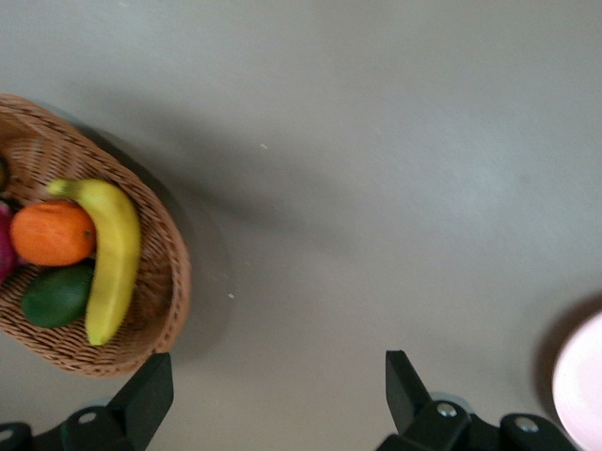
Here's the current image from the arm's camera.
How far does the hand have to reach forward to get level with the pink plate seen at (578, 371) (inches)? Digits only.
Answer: 8.1
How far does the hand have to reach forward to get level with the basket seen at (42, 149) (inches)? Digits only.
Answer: 10.6
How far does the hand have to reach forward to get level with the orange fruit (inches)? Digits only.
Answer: 8.3
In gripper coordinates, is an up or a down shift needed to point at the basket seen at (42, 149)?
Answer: up
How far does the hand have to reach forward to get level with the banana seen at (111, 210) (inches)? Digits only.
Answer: 8.2
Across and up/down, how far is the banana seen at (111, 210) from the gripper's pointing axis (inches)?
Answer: left: 7.1; up: 2.1
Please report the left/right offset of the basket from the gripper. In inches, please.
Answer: left: 11.3
